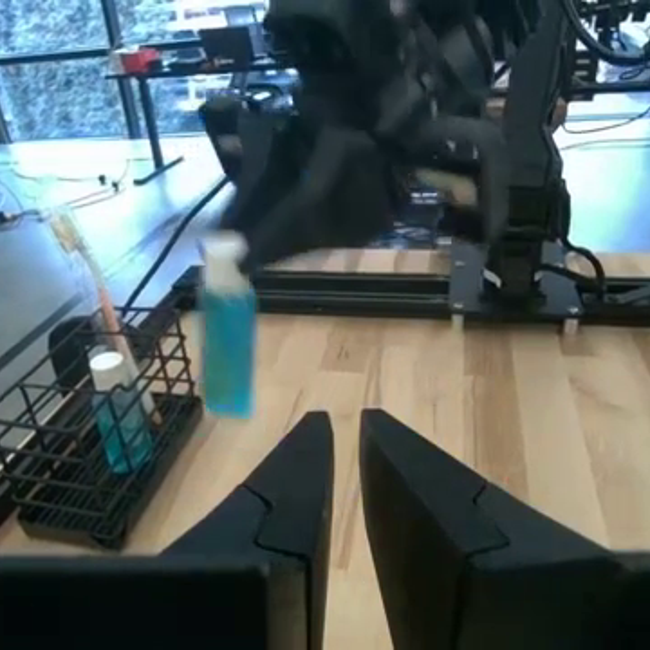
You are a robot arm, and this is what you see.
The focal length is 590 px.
width of the blue bottle located at <228, 338>? In cm, please. (Use "missing" if it's out of view.)
2.4

